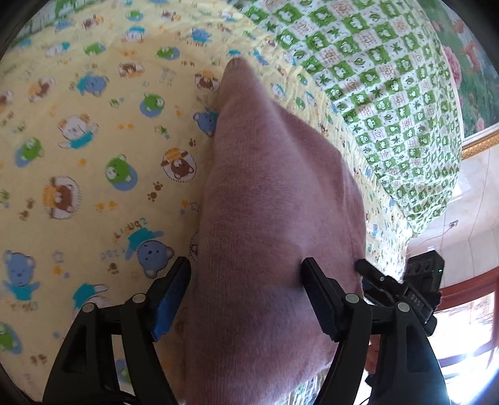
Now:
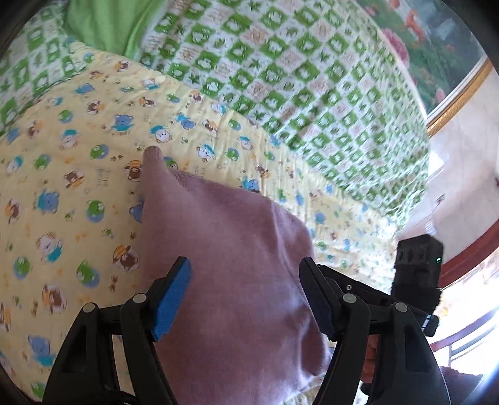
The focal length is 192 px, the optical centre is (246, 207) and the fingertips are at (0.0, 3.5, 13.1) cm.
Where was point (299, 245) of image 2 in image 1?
[354, 206]
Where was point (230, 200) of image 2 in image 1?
[307, 138]
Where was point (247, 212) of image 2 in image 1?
[321, 155]
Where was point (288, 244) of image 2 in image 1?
[347, 202]
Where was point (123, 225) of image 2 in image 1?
[184, 128]
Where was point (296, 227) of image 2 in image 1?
[354, 190]
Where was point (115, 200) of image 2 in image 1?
[178, 101]
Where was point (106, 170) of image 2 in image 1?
[172, 71]
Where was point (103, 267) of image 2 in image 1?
[146, 169]
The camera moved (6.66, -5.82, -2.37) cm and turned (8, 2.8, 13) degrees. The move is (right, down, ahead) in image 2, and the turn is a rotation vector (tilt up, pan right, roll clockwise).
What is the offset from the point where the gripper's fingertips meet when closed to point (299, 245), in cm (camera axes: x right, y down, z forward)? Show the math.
Match in image 1: (354, 206)
Lens distortion: too large to triangulate
Estimated depth ~ 28.7 cm
Right of the camera ~ 8.1 cm
Down from the camera ~ 5.8 cm
Offset = (right, down, depth) - fingertips = (8.1, 5.8, 28.7) - (0.0, 3.5, 13.1) = (8.1, 2.3, 15.6) cm
If I closed now, would that point be between the fingertips? no
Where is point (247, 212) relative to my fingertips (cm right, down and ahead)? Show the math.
Match in image 1: (321, 155)
Lens distortion: too large to triangulate
Estimated depth ~ 25.4 cm
Right of the camera = (x - centre x) * depth / focal length = (247 - 246) * 25.4 / 192 = 0.1 cm
Down from the camera = (y - centre y) * depth / focal length = (212 - 207) * 25.4 / 192 = 0.7 cm
Offset = (right, down, depth) - fingertips = (0.1, 0.7, 25.4) - (0.0, 3.5, 13.1) = (0.1, -2.8, 12.3) cm
If I closed now, would that point be between the fingertips? no
